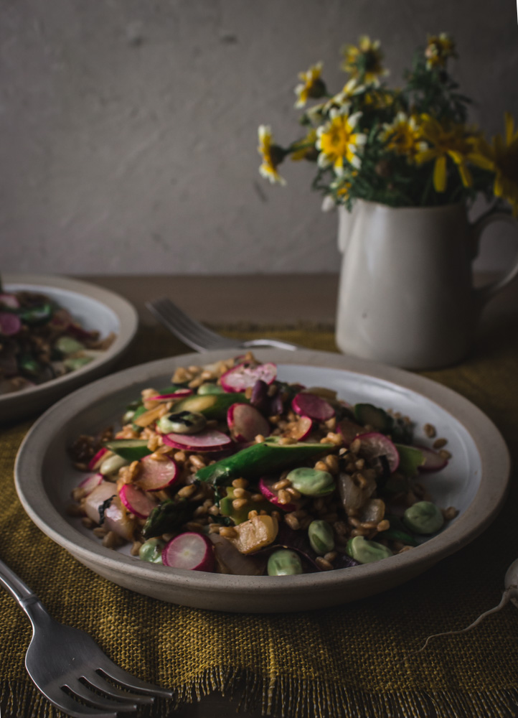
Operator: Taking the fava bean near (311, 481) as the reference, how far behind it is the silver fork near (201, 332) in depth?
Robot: about 0.274 metres
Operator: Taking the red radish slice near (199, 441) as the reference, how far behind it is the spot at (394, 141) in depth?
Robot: about 0.125 metres
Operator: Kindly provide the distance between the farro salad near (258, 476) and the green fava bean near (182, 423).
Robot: about 0.049 metres
